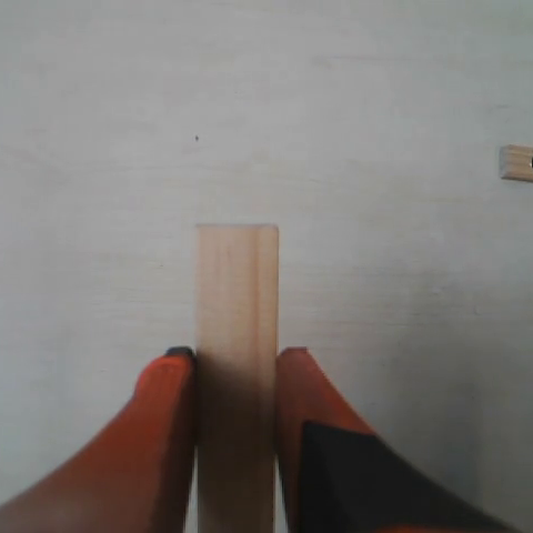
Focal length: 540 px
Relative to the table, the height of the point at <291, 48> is 0 centimetres.
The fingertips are 15 centimetres off the table.
